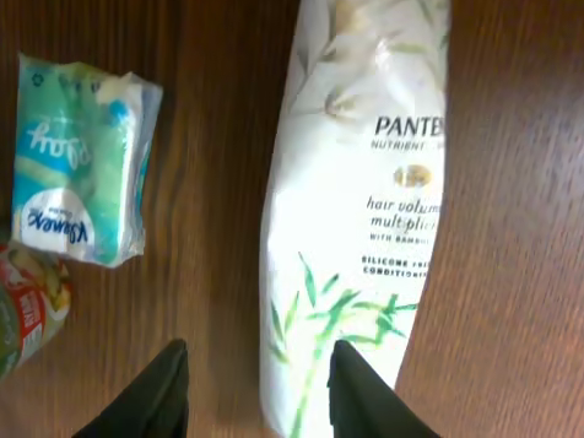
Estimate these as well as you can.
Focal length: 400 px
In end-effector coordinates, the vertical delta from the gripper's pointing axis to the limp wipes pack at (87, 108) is 5 cm up.
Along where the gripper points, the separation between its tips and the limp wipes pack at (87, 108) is 7 cm.
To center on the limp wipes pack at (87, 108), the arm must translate left.
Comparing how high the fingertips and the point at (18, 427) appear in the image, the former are higher.
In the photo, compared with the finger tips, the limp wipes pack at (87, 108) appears higher.
